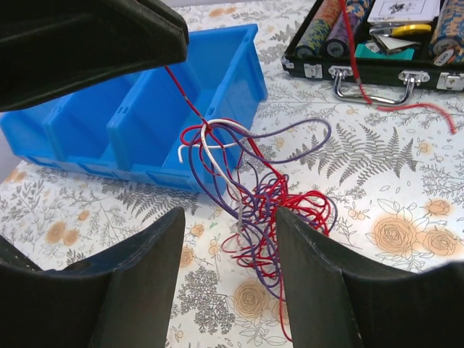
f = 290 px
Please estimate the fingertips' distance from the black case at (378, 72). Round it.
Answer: 36 cm
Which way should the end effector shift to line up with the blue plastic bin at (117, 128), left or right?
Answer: left
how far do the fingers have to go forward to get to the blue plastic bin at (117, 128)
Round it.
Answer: 21 cm
